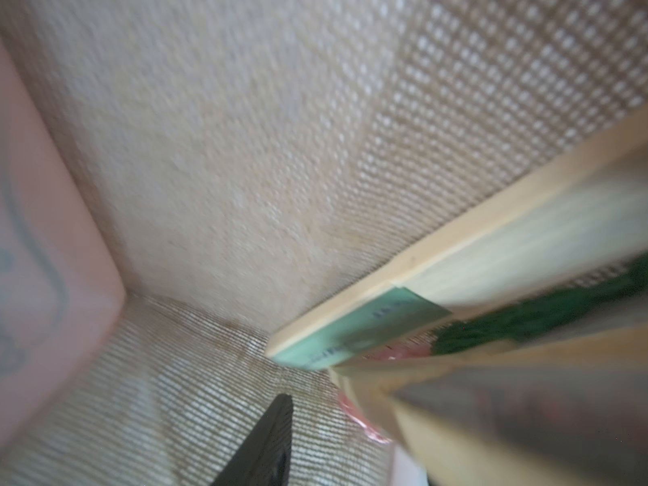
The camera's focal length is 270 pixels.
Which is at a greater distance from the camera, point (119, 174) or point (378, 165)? The farther one is point (119, 174).
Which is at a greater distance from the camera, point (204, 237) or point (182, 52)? The farther one is point (204, 237).
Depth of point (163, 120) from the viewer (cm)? Point (163, 120) sits about 7.0 centimetres away.
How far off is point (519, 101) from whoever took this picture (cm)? Its depth is about 5.4 centimetres.
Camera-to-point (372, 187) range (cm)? That's 7.0 centimetres.
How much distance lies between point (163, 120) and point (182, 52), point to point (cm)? Roughly 1.8 centimetres.
